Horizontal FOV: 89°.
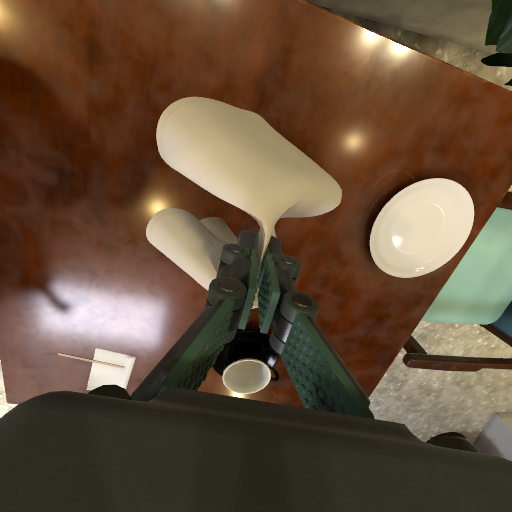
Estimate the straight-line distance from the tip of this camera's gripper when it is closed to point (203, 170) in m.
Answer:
0.069

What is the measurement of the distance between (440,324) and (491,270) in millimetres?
916

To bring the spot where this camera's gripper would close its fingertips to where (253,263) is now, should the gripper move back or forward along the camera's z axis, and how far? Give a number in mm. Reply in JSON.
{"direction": "back", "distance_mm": 33}

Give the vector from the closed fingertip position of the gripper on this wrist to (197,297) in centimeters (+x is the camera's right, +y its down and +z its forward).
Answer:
(-12.1, 8.3, 37.0)

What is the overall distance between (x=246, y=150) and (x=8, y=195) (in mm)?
470

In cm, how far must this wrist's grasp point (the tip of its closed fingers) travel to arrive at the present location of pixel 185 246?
7.0

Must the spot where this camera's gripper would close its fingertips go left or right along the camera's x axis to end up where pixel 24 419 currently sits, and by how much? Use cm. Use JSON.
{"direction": "left", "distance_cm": 3.2}

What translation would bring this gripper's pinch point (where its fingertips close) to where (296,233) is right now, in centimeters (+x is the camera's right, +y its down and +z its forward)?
(7.6, -4.6, 32.7)

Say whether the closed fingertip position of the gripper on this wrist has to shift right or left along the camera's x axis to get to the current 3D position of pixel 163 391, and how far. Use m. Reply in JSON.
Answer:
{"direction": "left", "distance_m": 0.018}

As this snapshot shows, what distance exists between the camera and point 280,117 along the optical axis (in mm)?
411

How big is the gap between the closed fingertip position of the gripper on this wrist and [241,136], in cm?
9.2

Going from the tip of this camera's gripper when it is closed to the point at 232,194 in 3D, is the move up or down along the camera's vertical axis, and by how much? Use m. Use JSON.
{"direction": "up", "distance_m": 0.040}

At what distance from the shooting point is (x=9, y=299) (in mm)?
506

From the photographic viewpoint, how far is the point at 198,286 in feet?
1.736

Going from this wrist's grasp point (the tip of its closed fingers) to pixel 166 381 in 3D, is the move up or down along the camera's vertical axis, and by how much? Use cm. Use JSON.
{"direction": "down", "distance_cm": 2.8}

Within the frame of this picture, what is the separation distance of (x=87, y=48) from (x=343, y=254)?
0.519 meters

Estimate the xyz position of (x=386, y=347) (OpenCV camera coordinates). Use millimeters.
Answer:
(324, 227, 650)

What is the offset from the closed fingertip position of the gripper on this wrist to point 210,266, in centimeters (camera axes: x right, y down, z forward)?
(-3.4, 0.5, 2.0)

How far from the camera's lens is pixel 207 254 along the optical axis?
20.0 cm

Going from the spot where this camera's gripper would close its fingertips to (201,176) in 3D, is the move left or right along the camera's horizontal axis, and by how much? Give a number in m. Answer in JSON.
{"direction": "left", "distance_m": 0.037}
